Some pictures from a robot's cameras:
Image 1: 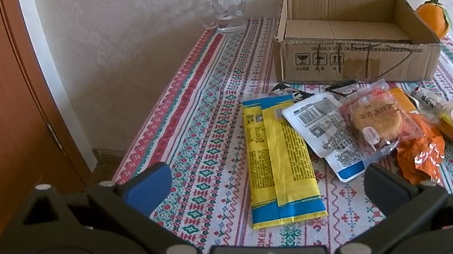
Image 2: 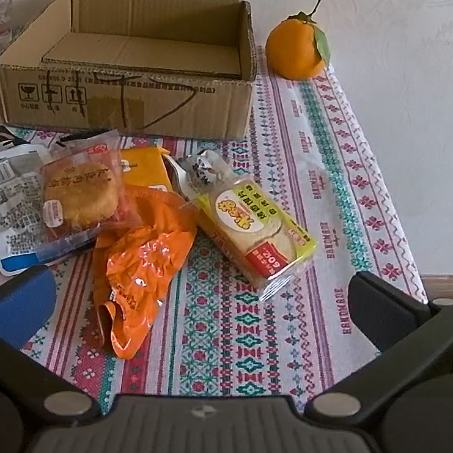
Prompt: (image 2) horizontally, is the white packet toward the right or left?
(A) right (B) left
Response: B

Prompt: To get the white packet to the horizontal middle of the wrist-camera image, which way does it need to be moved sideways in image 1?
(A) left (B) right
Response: A

